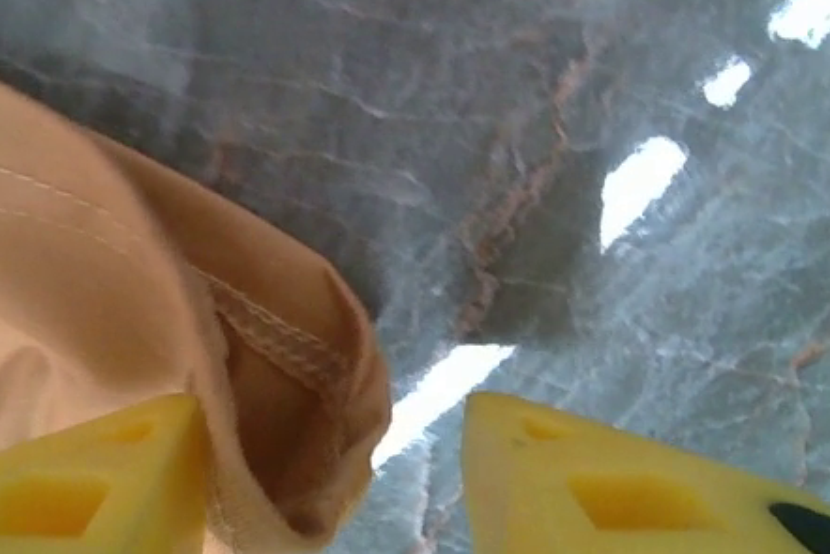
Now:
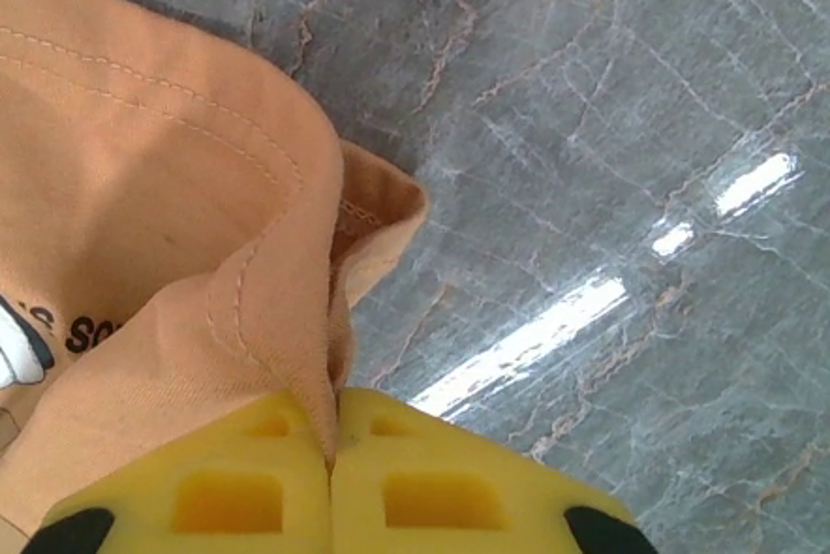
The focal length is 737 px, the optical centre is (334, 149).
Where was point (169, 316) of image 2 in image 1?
moved
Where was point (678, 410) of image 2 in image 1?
[635, 258]
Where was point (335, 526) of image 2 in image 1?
on the gripper
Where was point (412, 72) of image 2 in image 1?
out of view
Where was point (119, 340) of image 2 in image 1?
moved
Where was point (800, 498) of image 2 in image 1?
out of view
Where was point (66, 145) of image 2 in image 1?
out of view
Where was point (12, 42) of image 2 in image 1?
out of view
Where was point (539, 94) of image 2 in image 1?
out of view
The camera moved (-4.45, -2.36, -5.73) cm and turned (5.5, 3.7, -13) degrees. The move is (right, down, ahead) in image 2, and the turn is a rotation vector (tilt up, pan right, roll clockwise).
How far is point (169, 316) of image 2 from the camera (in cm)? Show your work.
Same point in image 1: it moved, so can't triangulate
Depth ≈ 13.0 cm
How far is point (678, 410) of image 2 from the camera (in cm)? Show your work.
Same point in image 1: (635, 258)
Lens distortion: small
With the camera's turn undone = (635, 258) rotated by (-5.5, -3.7, 13) degrees = (548, 388)
Disparity in x = 548 - 678 = -130 px
Pixels from centre = 548 - 334 = 214 px
Depth = (focal length * move right - pixels from centre * move ahead) / disparity = (737 * (-4.45) - 214 * (-5.73)) / (-130) = (-3279.65 - (-1226.22)) / (-130) = -2053.43 / (-130) = 15.8 cm
